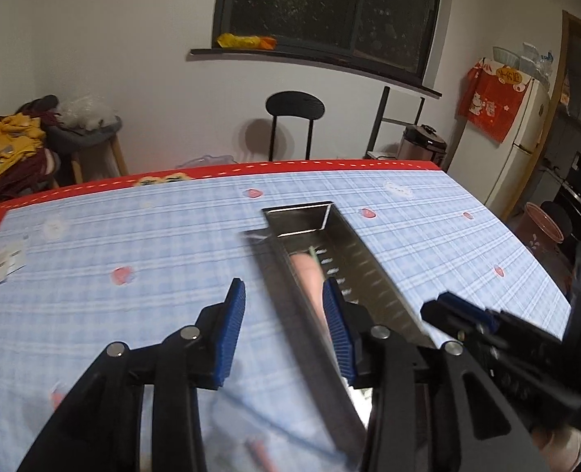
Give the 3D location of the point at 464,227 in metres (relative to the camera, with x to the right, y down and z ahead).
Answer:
(0.342, -0.012, 0.410)

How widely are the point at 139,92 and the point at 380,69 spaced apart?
130.1cm

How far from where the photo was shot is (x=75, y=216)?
0.280 m

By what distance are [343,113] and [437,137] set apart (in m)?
0.552

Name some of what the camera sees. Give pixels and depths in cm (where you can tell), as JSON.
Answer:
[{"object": "spoon", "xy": [308, 281]}, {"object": "table", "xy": [120, 247], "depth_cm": 26.0}, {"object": "rice cooker", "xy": [423, 145], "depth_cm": 112.9}, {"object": "fridge", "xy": [525, 133]}, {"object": "black chair", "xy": [295, 112], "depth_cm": 95.9}]

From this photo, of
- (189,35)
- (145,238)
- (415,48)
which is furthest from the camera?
(415,48)

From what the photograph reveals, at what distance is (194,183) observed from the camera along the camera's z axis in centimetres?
38.2

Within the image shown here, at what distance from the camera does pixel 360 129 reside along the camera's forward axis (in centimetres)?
134.0

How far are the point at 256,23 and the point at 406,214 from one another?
1.095 m

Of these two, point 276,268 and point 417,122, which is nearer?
point 276,268

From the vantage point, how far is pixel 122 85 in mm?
730

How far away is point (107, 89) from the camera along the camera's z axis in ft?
2.313

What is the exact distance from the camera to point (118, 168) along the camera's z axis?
883mm

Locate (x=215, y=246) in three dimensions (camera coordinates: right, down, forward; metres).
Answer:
(-0.089, 0.013, 0.291)

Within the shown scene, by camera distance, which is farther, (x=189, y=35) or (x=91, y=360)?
(x=189, y=35)

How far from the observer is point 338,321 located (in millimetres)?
93

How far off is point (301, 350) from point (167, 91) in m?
1.084

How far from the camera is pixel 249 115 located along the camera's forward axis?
106.7cm
